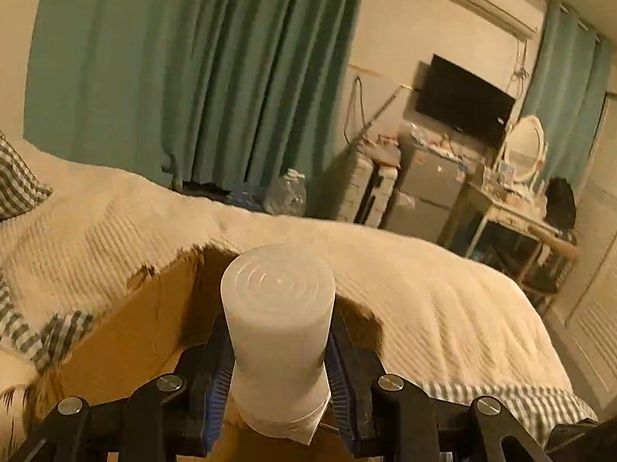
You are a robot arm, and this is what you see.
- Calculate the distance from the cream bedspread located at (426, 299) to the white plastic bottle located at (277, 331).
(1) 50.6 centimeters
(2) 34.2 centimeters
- 1
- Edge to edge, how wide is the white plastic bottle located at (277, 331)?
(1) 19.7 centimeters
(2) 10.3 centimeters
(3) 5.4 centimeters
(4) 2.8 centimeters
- 4
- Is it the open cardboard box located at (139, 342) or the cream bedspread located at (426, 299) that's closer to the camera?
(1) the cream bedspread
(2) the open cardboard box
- 2
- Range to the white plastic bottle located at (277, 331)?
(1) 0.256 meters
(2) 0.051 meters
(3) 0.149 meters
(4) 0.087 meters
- 4
